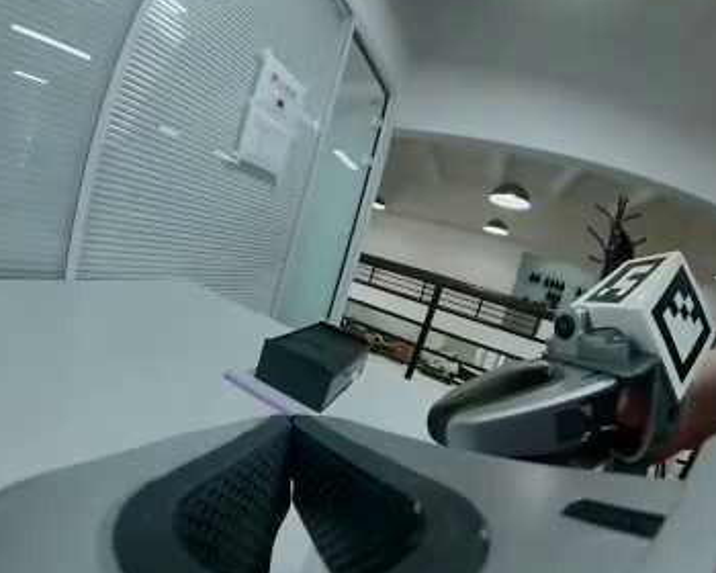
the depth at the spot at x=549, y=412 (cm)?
16 centimeters
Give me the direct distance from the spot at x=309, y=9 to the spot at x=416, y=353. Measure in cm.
244 centimeters
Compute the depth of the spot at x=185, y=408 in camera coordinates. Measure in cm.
38 centimeters
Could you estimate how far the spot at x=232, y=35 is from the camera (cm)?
82 centimeters
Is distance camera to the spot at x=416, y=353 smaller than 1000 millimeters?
no
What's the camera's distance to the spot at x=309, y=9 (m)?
1.13 meters
